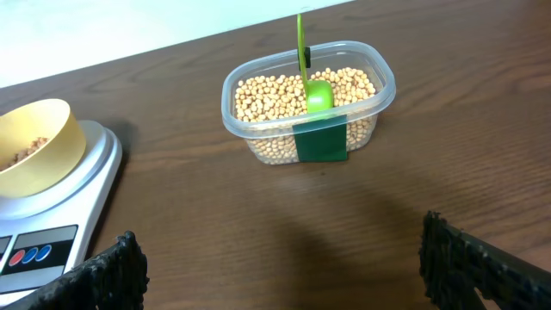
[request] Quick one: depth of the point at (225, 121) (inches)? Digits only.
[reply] 9.8
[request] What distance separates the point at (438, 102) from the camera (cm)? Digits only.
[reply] 31.3
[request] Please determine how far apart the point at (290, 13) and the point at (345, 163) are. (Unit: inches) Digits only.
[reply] 15.6
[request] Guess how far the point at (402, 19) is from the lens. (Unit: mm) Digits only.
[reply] 457
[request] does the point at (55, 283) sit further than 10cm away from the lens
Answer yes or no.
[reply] No
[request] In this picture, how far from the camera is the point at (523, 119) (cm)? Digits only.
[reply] 27.4
